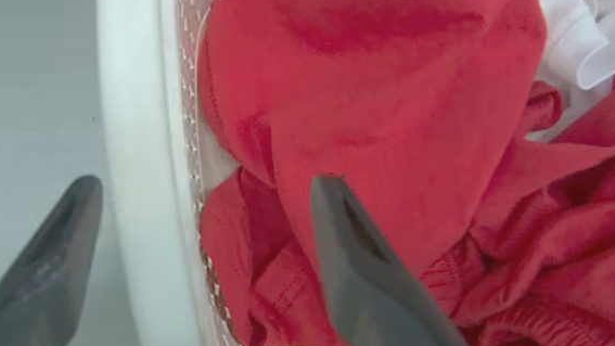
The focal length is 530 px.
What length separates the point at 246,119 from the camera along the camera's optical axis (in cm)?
19.5

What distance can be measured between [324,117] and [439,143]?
0.039 m

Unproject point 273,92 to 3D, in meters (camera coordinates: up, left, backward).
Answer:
(0.029, 0.012, -0.194)

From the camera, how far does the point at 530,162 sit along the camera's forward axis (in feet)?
0.644

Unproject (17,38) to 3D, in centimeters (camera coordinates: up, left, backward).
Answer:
(6.4, 13.4, -22.8)

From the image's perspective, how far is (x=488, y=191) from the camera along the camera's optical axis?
0.649 feet

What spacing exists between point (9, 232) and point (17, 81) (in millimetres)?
70

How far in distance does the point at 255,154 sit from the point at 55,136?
10.4cm

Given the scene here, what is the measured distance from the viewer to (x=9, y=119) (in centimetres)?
22.4

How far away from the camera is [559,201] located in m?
0.204

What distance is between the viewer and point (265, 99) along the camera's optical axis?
195mm

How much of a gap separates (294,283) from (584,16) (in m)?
0.139

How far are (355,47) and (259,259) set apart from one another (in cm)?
8.2

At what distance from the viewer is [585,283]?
0.189 meters

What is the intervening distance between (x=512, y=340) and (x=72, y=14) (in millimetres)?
229

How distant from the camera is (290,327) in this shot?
0.188m

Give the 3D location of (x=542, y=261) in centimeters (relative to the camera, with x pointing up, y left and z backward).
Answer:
(-3.0, -7.9, -19.8)

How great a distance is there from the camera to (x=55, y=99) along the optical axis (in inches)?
9.13
